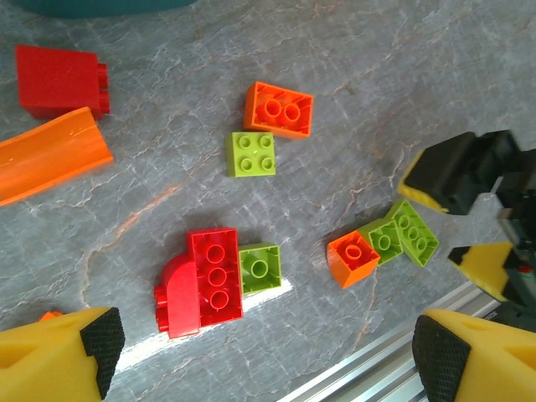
Suppose the green block at x=249, y=150 is dragged straight away from the orange cube at x=353, y=260. Which way does it move in the camera's view, right or left?
left
Quick one: tapping the green block at x=249, y=150 to move it farther from the orange cube at x=353, y=260. left or right side, as seen in the image?
right
